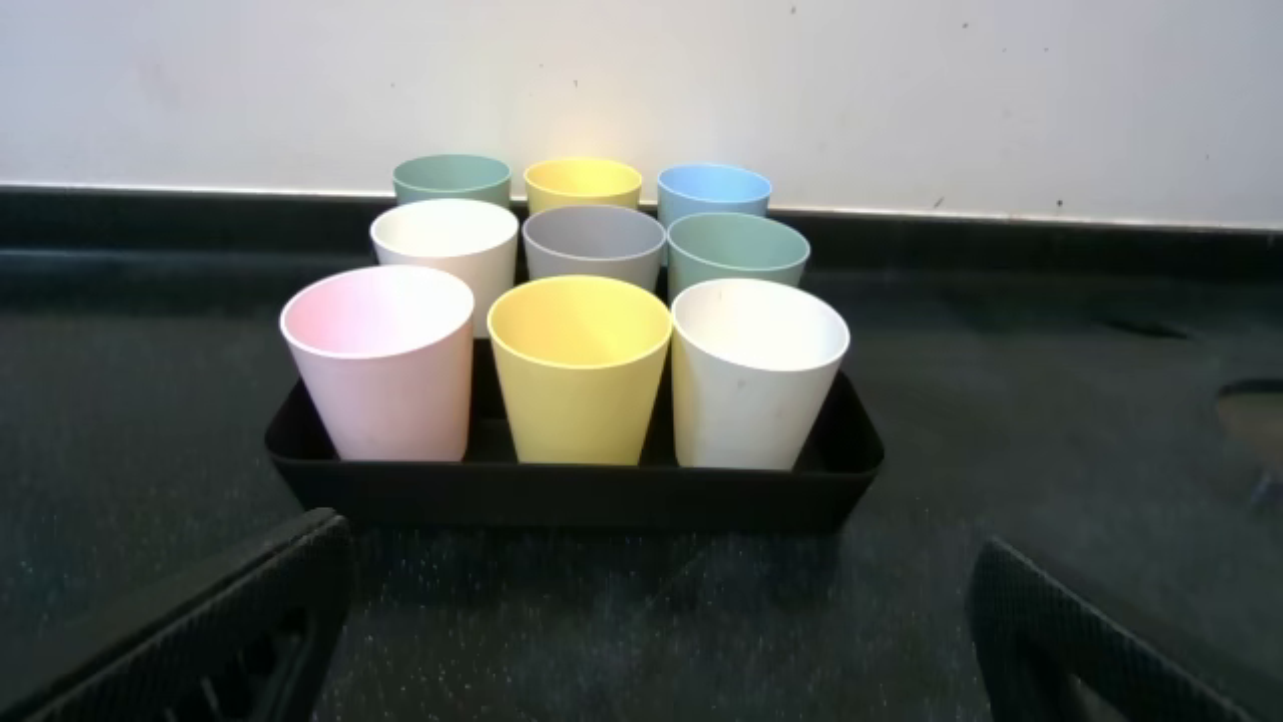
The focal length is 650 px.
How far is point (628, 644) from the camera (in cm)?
24.3
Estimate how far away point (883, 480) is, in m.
0.325
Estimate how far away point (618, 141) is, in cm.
46.2
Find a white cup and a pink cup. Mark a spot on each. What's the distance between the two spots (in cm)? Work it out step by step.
White cup: at (756, 372), depth ≈ 24.5 cm
Pink cup: at (381, 362), depth ≈ 24.0 cm
Gap in the image plane ≈ 14.0 cm
Depth gap = 24.5 − 24.0 = 0.5 cm
Distance = √(gap in the image plane² + depth gap²) = √(14.0² + 0.5²) = 14.0 cm
